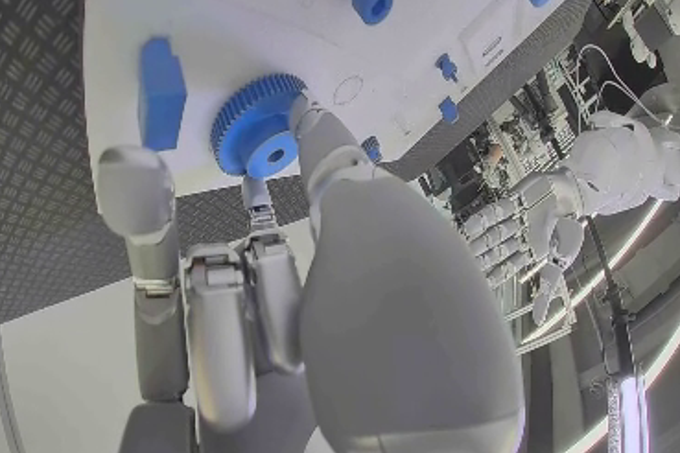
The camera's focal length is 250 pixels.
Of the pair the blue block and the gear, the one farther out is the gear.
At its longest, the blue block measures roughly 3.1 centimetres.
